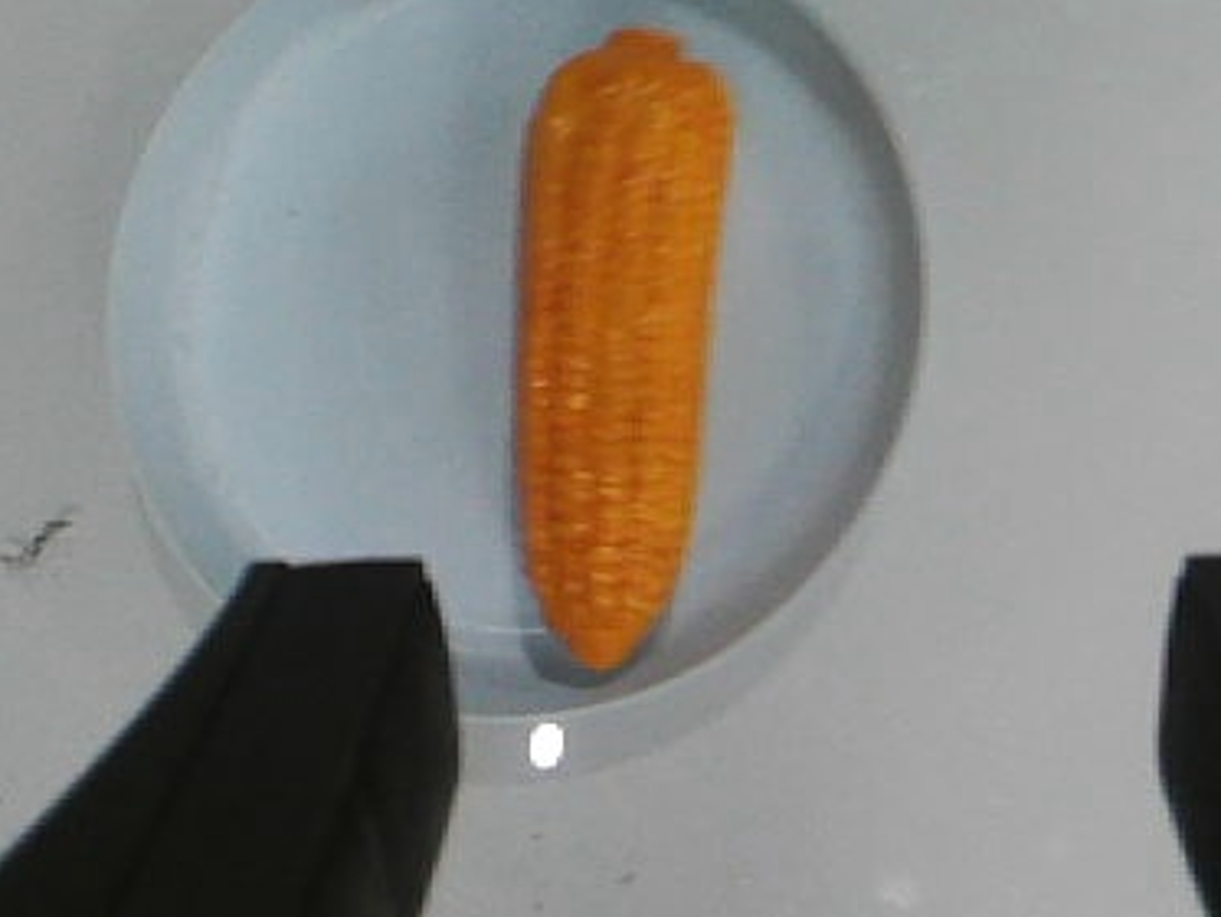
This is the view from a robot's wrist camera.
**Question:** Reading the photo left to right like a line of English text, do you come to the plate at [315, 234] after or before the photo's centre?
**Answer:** before

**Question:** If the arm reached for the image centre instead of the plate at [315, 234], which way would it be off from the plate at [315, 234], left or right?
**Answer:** right

